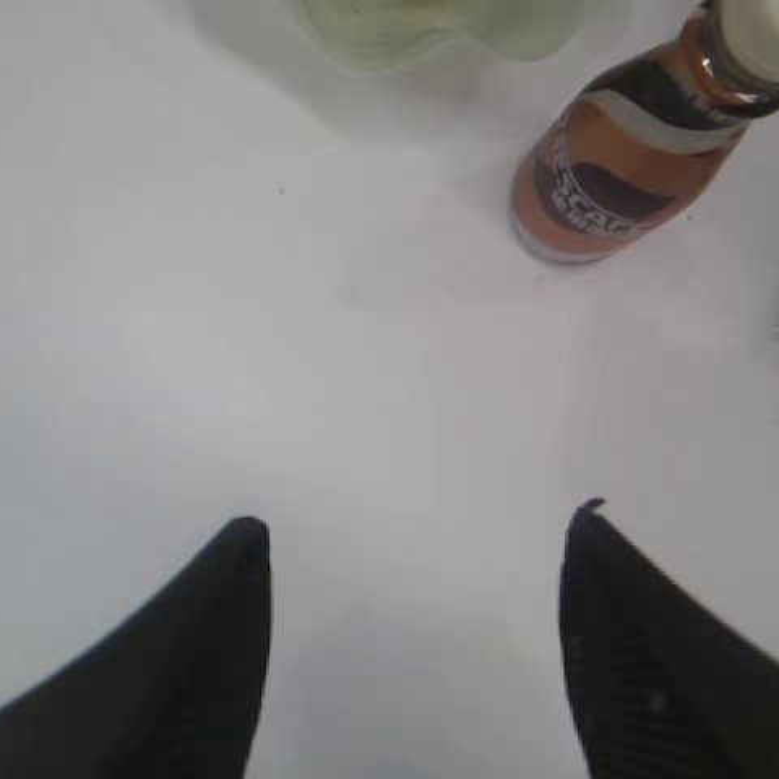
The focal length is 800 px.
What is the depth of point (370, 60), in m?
0.34
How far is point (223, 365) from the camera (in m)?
0.32
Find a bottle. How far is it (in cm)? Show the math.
Position in the image: (646, 137)
Endpoints: (632, 61), (727, 156)
Apparent span = √((727 − 632)² + (156 − 61)²) = 134 px
Physical span ≈ 4.3 cm
Depth = focal length × physical span / apparent span = 800 × 4.3 / 134 = 25.7 cm
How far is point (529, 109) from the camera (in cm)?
36.1
